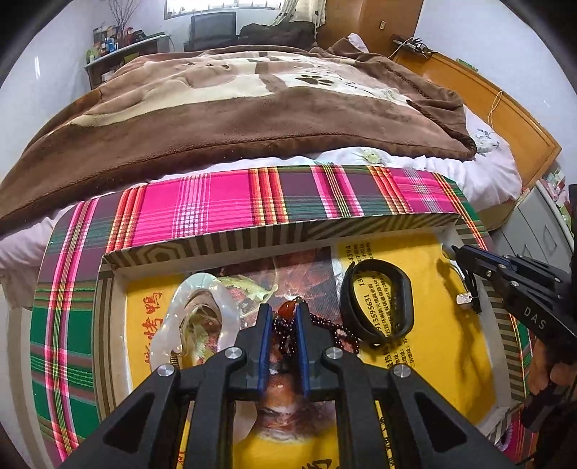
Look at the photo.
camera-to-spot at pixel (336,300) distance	15.4 cm
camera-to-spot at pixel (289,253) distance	16.8 cm
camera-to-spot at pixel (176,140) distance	30.0 cm
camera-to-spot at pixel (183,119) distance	34.5 cm
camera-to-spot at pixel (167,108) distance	37.4 cm
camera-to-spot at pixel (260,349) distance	8.0 cm
